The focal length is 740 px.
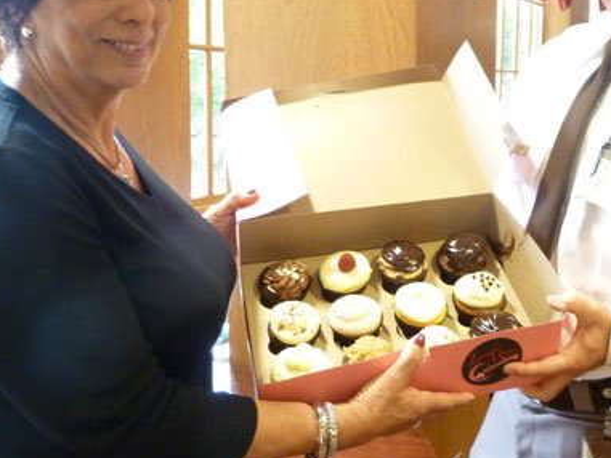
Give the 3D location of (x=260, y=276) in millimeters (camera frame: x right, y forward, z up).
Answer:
(-84, 1445, -90)

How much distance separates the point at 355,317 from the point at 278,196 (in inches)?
10.9

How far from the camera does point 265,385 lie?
41.5 inches

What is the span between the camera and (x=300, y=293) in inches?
56.8

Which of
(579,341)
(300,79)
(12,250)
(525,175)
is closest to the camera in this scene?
(12,250)

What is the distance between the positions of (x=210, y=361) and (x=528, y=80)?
0.78 m

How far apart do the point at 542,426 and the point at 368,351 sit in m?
0.32

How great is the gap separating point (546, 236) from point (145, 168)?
0.66 metres

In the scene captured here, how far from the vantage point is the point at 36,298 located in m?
0.85

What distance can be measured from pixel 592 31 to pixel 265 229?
0.71 m

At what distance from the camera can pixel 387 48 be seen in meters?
1.81

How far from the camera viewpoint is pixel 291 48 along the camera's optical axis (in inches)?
75.9

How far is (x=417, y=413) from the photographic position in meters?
1.07

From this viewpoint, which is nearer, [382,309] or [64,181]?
[64,181]

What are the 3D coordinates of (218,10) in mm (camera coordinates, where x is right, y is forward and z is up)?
(-366, 3123, 930)

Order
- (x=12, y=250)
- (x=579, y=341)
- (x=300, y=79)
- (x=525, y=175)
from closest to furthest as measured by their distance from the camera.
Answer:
(x=12, y=250), (x=579, y=341), (x=525, y=175), (x=300, y=79)

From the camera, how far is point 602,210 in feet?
3.60

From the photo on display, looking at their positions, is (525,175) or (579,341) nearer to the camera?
(579,341)

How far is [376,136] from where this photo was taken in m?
1.47

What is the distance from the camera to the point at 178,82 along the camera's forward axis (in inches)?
90.2

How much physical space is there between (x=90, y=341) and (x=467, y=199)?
825 millimetres

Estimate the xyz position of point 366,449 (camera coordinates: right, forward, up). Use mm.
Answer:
(126, 1527, -445)

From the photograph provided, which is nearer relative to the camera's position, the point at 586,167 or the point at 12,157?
the point at 12,157
